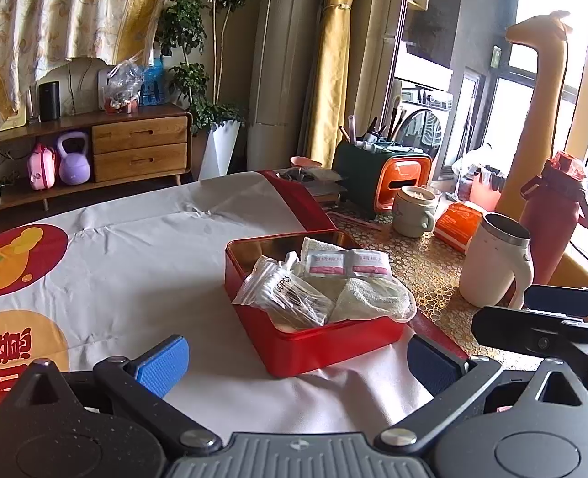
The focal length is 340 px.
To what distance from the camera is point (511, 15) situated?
2.10m

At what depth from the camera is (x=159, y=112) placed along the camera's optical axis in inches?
63.86

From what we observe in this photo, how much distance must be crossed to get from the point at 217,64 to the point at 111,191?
0.92 meters

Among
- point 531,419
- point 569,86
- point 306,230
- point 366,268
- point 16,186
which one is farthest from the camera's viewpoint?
point 16,186

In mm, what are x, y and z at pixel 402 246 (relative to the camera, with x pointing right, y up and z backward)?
(210, -13, -639)

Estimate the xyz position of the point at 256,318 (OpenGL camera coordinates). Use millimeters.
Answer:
(-40, -85, -358)

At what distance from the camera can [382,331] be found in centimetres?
37.3

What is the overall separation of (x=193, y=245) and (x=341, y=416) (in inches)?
14.38

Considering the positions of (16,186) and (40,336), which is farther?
(16,186)

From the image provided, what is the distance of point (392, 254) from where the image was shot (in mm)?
605

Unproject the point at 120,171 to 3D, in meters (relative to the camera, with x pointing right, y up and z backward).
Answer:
(-0.889, 0.354, -1.575)

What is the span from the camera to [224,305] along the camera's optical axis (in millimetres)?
435

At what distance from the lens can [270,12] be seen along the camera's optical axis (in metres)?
1.59

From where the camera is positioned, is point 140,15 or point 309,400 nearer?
point 309,400

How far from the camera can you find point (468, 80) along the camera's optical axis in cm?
233.3

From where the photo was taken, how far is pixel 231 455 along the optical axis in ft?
0.17

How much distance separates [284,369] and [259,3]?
6.622ft

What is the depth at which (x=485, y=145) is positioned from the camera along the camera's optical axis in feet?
8.85

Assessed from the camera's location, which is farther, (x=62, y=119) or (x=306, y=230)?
(x=62, y=119)

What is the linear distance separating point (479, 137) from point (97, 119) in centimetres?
301.1

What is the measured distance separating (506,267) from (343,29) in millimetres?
1610

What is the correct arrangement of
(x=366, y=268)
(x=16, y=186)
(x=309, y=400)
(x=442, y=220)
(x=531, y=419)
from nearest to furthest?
(x=531, y=419) → (x=309, y=400) → (x=366, y=268) → (x=442, y=220) → (x=16, y=186)

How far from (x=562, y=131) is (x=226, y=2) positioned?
1.71m
